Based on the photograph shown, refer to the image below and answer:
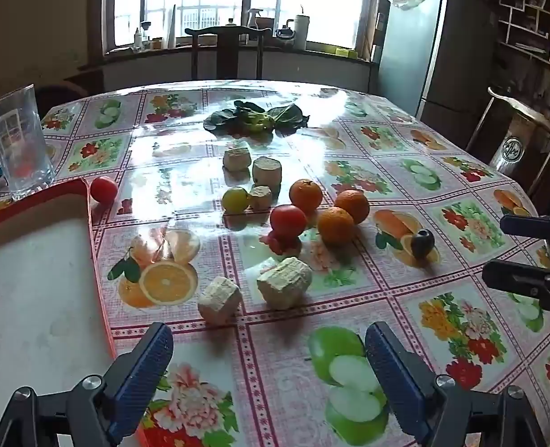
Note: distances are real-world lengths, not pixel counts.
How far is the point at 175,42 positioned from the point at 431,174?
63.17 inches

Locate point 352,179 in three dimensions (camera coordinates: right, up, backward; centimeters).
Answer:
(10.3, 6.0, -35.8)

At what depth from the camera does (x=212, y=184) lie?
0.32m

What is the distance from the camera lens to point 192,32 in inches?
46.58

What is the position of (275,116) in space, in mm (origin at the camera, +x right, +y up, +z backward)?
(1, 193, -473)

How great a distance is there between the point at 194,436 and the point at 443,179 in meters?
0.45

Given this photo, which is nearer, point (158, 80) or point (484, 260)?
point (484, 260)

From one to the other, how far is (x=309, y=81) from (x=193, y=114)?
1416 mm

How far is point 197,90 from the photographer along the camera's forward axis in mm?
500

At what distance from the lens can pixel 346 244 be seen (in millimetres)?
257

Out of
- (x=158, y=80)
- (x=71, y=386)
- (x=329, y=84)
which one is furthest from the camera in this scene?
(x=329, y=84)

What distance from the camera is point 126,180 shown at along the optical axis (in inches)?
12.13

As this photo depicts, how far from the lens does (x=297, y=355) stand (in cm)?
16.5

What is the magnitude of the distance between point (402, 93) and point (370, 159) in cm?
141.1

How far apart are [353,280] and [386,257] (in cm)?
5.1

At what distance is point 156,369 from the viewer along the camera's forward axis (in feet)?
0.28

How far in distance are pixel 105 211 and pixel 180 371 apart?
7.85 inches

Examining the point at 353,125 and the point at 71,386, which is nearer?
the point at 71,386

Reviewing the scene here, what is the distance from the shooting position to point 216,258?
22.6 centimetres

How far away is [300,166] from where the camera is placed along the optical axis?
1.205ft

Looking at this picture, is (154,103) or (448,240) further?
(154,103)

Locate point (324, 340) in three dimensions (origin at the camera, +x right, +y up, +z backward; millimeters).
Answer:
(35, -80, -176)

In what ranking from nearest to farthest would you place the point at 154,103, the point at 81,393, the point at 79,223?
the point at 81,393 < the point at 79,223 < the point at 154,103
